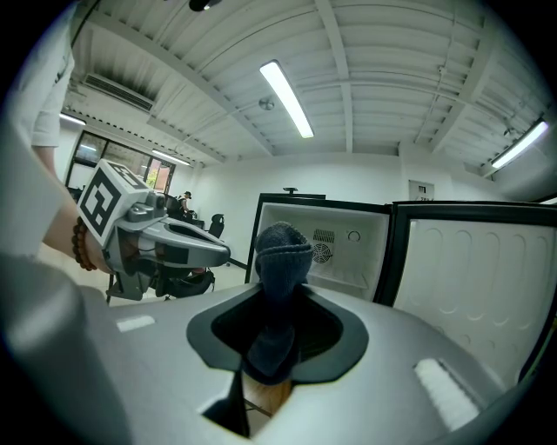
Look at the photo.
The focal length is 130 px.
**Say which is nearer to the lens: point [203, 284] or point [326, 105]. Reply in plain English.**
Between point [326, 105] and point [203, 284], the nearer to the camera turns out to be point [203, 284].

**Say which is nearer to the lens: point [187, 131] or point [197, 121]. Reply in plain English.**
Between point [197, 121] and point [187, 131], the nearer to the camera turns out to be point [197, 121].

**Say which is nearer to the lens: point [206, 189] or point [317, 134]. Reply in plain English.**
Between point [317, 134] and point [206, 189], the nearer to the camera turns out to be point [317, 134].

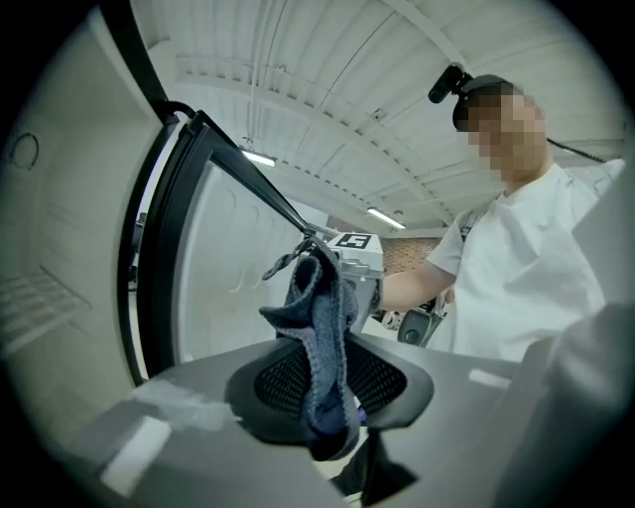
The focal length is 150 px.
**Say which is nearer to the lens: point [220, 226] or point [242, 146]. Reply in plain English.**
Between point [242, 146] and point [220, 226], the nearer to the camera turns out to be point [220, 226].

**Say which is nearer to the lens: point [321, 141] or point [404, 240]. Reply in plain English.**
Between point [404, 240] and point [321, 141], the nearer to the camera turns out to be point [321, 141].

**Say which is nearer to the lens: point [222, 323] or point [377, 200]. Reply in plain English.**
Between point [377, 200] and point [222, 323], the nearer to the camera turns out to be point [222, 323].

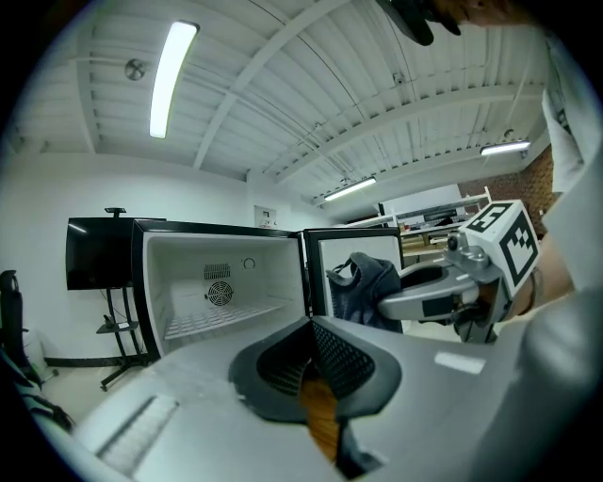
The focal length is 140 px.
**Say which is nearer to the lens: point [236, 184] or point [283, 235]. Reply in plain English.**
Between point [283, 235] and point [236, 184], the nearer to the camera turns out to be point [283, 235].

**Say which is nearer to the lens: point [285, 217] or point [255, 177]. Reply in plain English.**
Between point [255, 177] and point [285, 217], the nearer to the camera turns out to be point [255, 177].

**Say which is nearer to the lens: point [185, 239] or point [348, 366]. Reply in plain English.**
Between point [348, 366] and point [185, 239], the nearer to the camera turns out to be point [348, 366].

